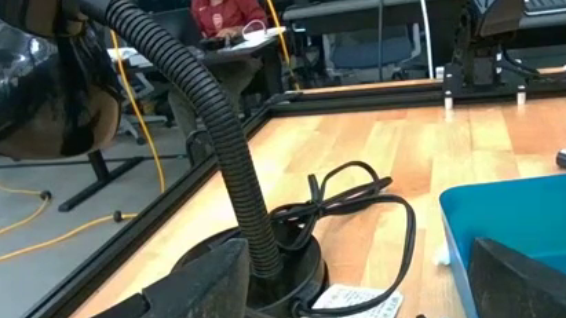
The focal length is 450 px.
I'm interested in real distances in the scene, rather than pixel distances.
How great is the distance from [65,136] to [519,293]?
0.316m

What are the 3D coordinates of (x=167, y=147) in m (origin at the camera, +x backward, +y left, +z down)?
(-3.639, 0.906, -0.082)

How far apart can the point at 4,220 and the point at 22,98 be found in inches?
126.07

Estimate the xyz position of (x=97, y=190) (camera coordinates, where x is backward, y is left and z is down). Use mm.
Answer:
(-3182, 1270, 223)

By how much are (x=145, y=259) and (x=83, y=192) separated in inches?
115.65

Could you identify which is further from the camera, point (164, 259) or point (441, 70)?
point (441, 70)

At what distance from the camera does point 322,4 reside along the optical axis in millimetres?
1138

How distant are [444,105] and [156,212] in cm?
46.9

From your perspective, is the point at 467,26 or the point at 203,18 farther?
the point at 203,18

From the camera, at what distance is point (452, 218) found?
0.316 metres

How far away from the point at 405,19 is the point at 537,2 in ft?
0.997

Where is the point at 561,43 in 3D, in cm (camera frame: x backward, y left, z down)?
(-90.6, -59.2, -24.7)

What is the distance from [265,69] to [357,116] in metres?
1.647

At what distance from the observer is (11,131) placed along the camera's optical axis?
0.300 metres

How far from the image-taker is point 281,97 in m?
0.883

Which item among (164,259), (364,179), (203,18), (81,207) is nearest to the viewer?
(164,259)

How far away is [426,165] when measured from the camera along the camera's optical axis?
1.709 feet

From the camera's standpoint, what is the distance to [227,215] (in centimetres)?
50.7

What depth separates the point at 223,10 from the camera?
8.621ft

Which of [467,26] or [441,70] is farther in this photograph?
[441,70]

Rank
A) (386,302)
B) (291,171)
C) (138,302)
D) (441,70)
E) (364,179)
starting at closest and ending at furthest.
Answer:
(138,302)
(386,302)
(364,179)
(291,171)
(441,70)

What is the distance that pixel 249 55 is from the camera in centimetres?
218.8

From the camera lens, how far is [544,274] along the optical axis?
0.259 feet
